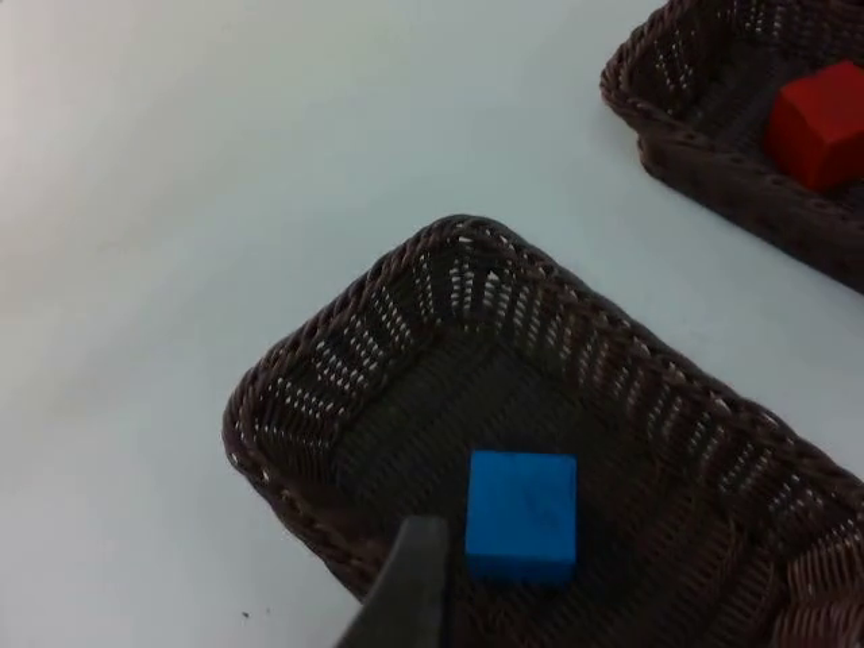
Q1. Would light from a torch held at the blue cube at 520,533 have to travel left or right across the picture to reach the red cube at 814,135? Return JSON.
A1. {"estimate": "right"}

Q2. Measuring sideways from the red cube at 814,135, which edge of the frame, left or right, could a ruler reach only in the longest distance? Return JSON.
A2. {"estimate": "left"}

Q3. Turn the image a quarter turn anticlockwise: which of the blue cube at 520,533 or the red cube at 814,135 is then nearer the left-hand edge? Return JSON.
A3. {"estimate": "the red cube"}

